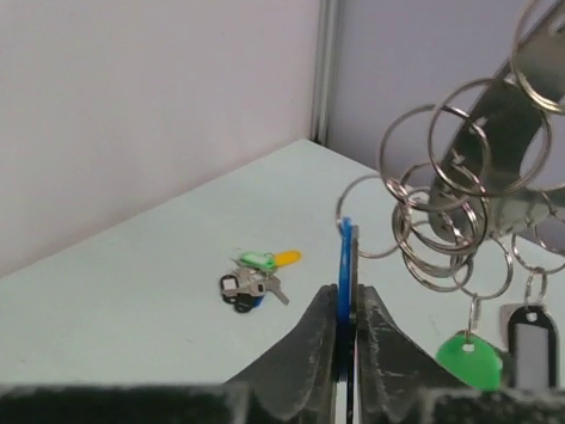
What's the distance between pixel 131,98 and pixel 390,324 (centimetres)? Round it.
65 cm
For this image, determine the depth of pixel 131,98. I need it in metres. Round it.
0.70 m
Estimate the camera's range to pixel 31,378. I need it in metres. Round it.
0.54 m
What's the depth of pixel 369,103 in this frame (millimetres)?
936 mm
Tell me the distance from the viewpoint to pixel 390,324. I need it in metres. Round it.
0.11 m
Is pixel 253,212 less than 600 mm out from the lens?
no
